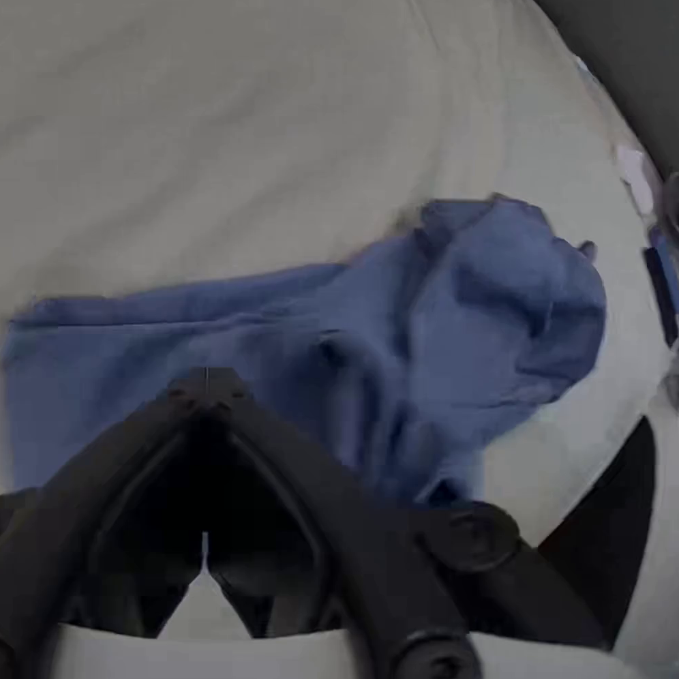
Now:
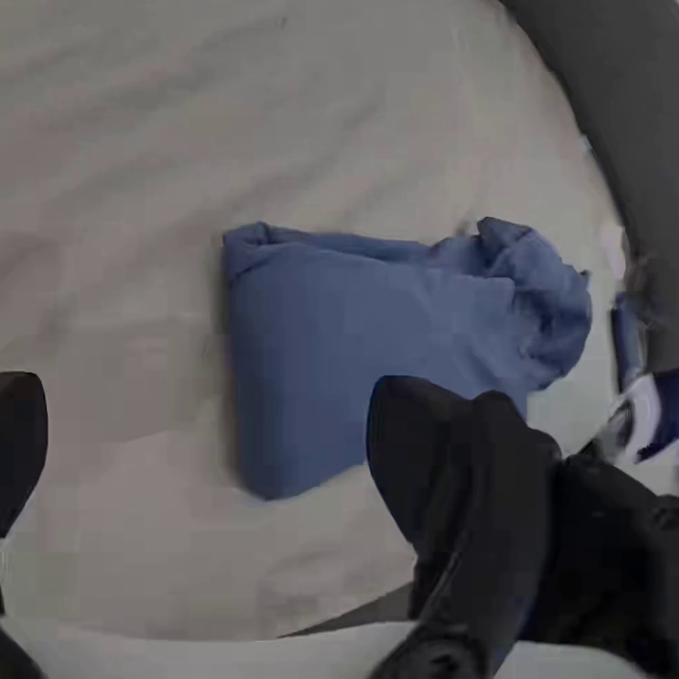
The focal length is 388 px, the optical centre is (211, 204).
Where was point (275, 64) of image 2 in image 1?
[100, 91]
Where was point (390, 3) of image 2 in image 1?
out of view
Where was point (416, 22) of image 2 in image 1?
out of view
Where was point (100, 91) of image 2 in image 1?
out of view
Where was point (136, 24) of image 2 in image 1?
out of view
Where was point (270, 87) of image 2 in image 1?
[88, 124]
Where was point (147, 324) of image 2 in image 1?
out of view
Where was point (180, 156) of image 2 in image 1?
out of view
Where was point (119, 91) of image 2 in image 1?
out of view
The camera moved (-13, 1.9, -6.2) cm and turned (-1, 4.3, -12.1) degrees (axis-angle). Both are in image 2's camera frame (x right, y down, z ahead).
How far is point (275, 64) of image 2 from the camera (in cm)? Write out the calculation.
Match in image 1: (100, 91)
Lens distortion: too large to triangulate
Depth: about 31.0 cm
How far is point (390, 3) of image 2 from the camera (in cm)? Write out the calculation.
Match in image 1: out of view, so can't triangulate
Depth: about 47.4 cm
